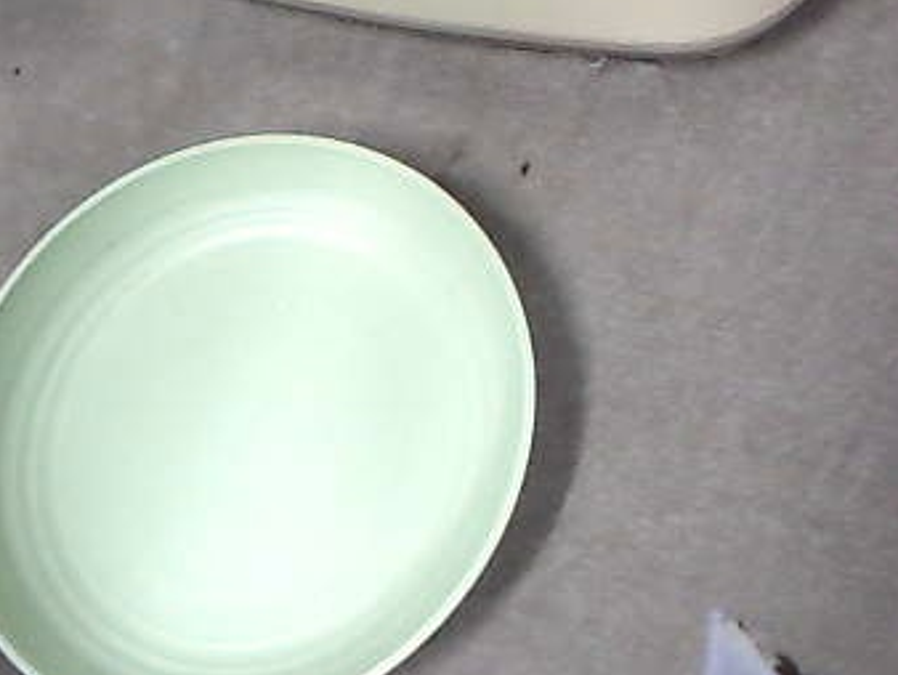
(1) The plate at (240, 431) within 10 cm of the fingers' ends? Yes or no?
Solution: No.
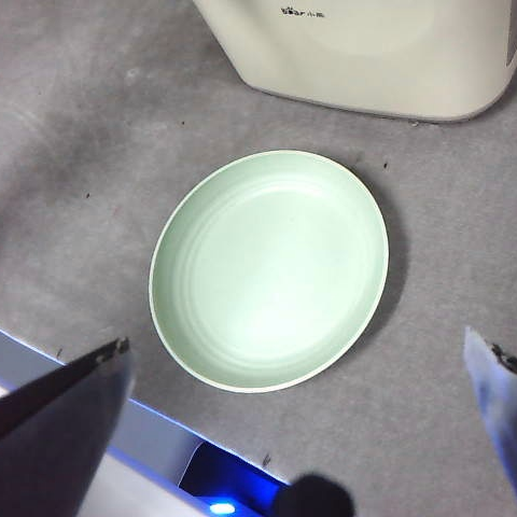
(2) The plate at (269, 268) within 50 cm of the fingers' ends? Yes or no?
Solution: Yes.
